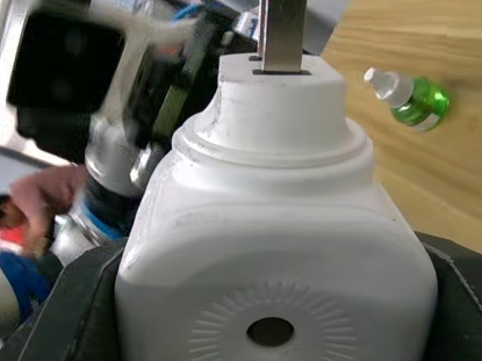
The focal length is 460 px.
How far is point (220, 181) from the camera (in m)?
0.075
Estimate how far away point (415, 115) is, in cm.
40.0
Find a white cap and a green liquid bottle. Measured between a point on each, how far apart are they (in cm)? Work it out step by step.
White cap: at (393, 87), depth ≈ 38.8 cm
Green liquid bottle: at (418, 102), depth ≈ 39.3 cm
Gap across the image ≈ 2.7 cm
Depth gap = 39.3 - 38.8 = 0.5 cm
Straight-line distance = sqrt(gap across the image^2 + depth gap^2) = sqrt(2.7^2 + 0.5^2) = 2.7 cm
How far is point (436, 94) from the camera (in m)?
0.392
